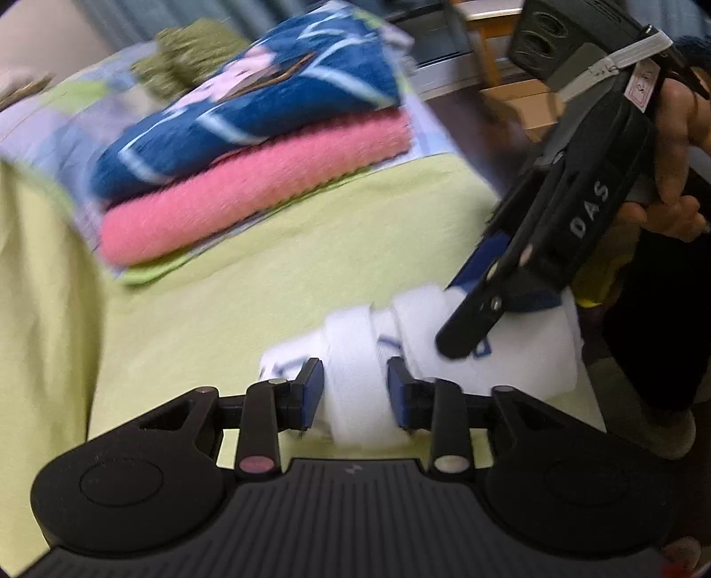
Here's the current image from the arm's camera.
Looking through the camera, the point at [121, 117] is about 49.0 cm away.
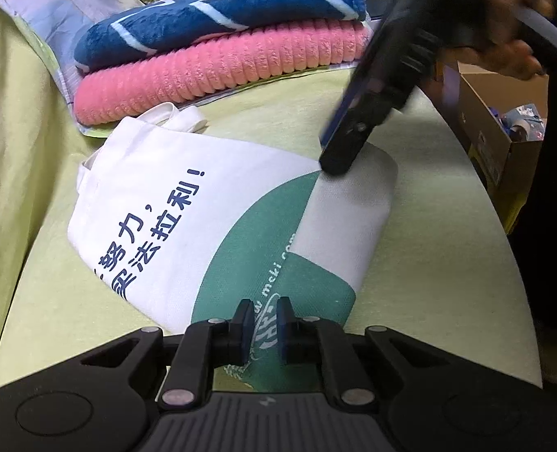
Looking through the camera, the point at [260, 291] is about 17.1 cm away.
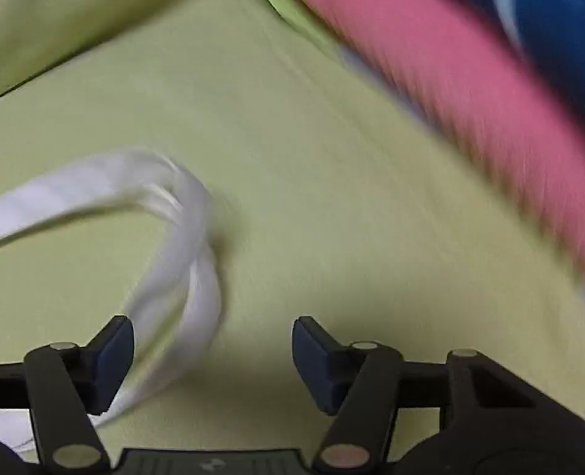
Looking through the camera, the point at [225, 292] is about 20.6 cm away.
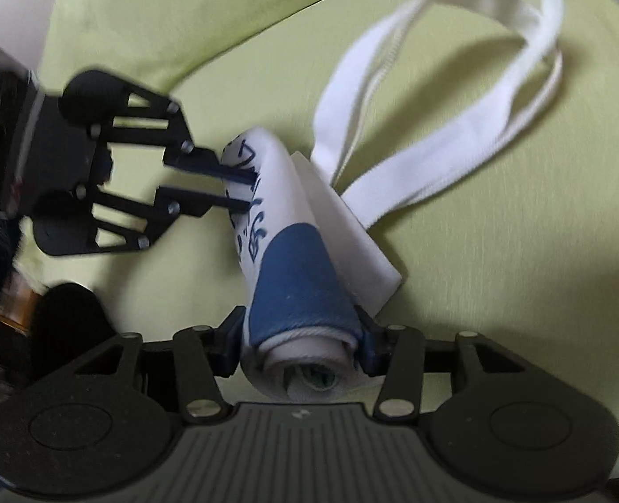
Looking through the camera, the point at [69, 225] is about 19.5 cm away.
